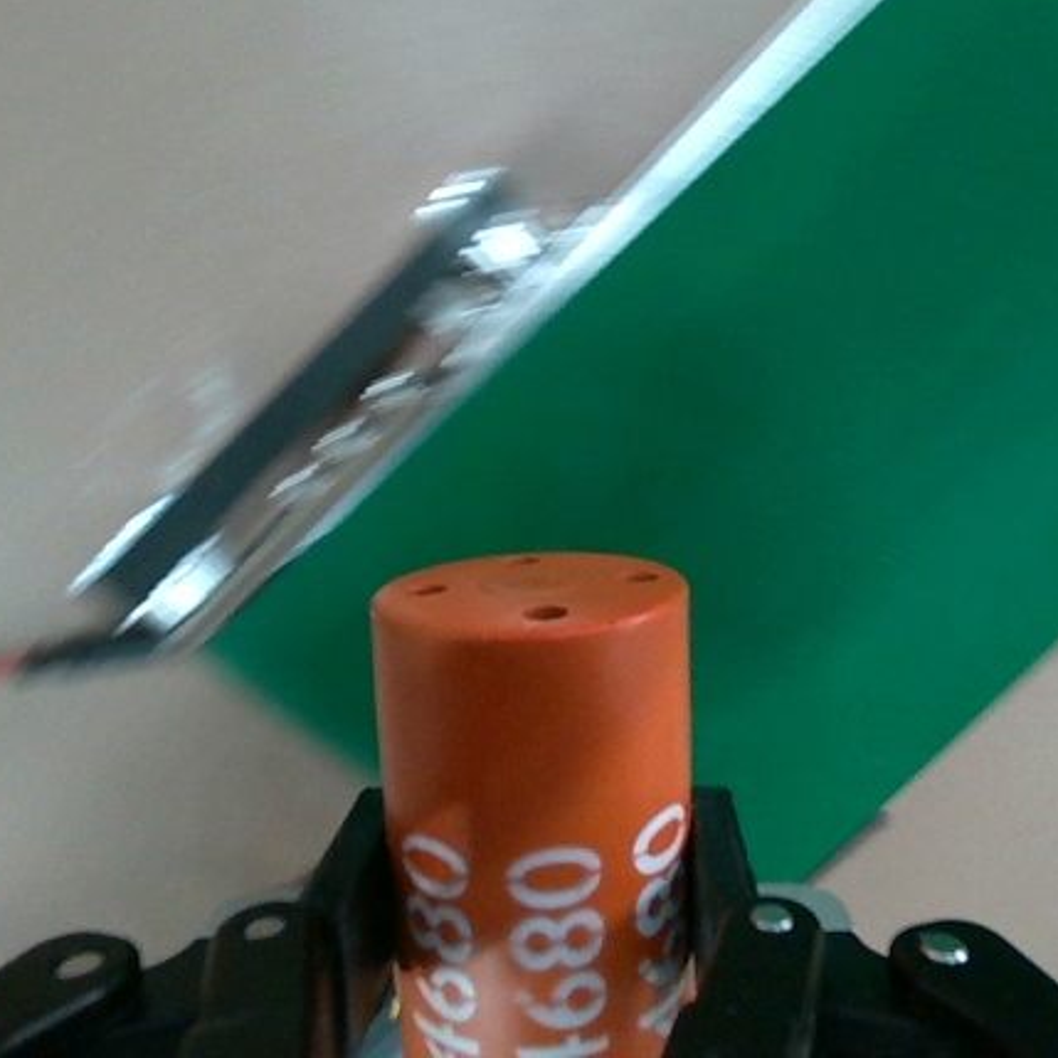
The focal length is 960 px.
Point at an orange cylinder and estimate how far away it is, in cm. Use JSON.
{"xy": [531, 674], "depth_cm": 11.9}
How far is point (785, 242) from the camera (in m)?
0.197
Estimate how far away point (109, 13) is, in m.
0.226
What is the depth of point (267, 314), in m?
0.252
